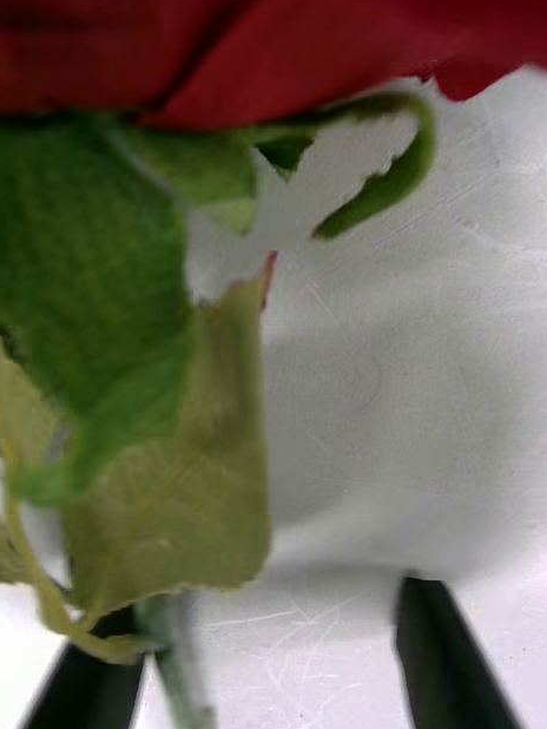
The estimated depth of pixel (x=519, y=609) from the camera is 10.6 centimetres.
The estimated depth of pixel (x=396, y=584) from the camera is 10.1 centimetres.
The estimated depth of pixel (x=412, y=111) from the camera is 6.6 centimetres.
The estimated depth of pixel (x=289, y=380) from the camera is 8.2 centimetres.
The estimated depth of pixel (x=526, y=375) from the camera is 8.3 centimetres.
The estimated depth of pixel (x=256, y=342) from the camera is 8.3 centimetres.
